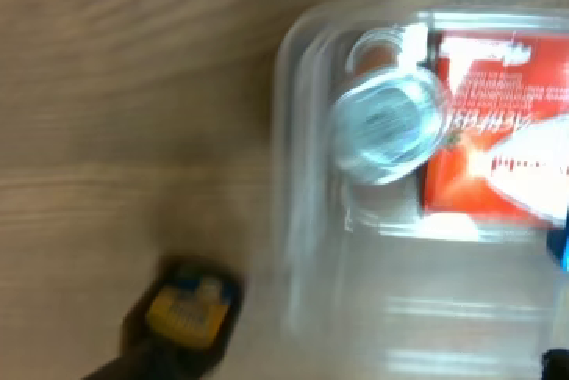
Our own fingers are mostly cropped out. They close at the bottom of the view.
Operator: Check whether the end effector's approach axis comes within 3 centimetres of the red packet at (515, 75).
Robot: No
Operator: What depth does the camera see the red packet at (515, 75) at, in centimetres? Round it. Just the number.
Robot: 22
